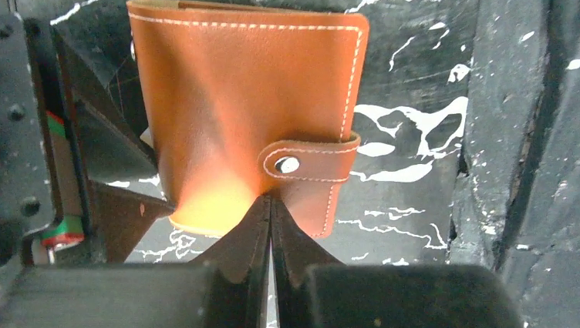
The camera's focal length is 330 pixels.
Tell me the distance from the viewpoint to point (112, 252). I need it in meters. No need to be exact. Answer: 0.09 m
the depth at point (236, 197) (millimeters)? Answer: 144 mm
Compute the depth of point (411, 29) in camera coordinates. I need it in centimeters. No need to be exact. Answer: 12 cm
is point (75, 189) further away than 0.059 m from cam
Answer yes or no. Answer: yes
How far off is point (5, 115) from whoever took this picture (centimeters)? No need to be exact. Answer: 6 cm
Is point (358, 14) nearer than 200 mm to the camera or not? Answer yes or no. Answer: yes
